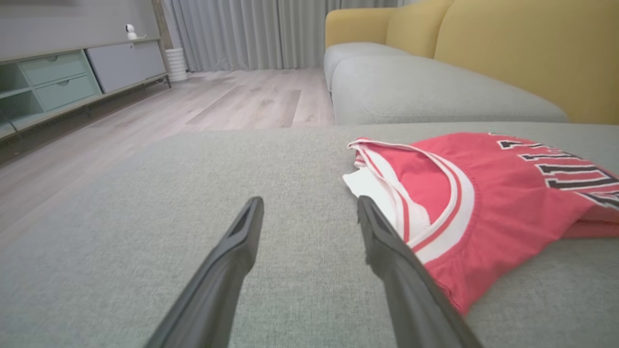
For the point at [131, 103] versus the point at [378, 91], the deeper object is the point at [131, 103].
The point at [360, 166] sits 25.6 centimeters from the camera.
Straight-line distance, the point at [131, 103] to the point at [360, 166]: 257.8 centimeters.
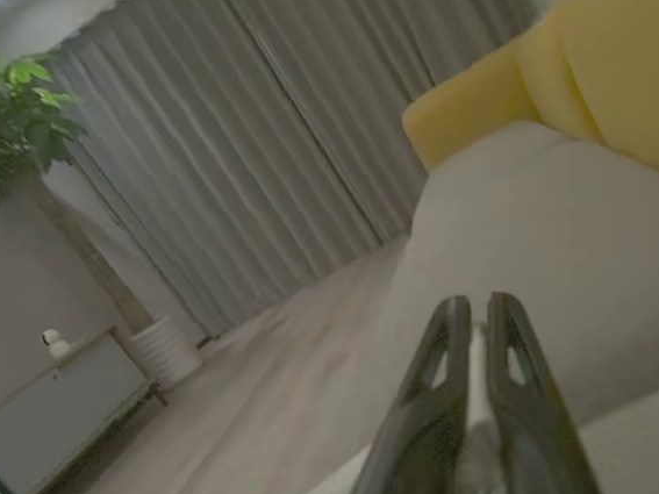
For the point at [87, 33] versus the point at [44, 280], the deeper object is the point at [87, 33].
The point at [110, 444] sits 308.3 centimeters from the camera.
Straight-line distance, the point at [44, 280] to the point at [87, 33]: 151.8 centimeters.
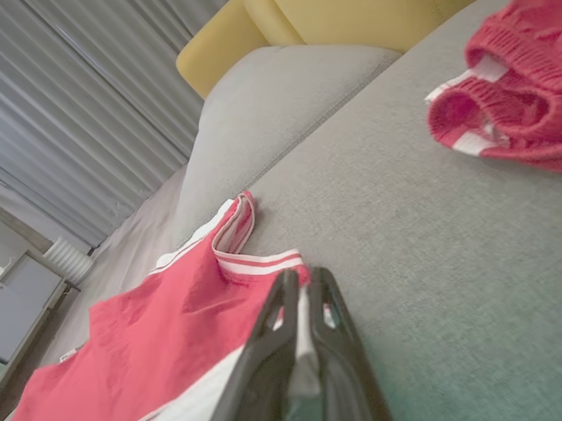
For the point at [432, 369] versus the point at [192, 18], the deeper object is the point at [192, 18].
The point at [466, 147] sits 20.1 centimeters from the camera.
Straight-line distance, the point at [184, 328] to the point at [149, 107]: 369.3 centimeters.
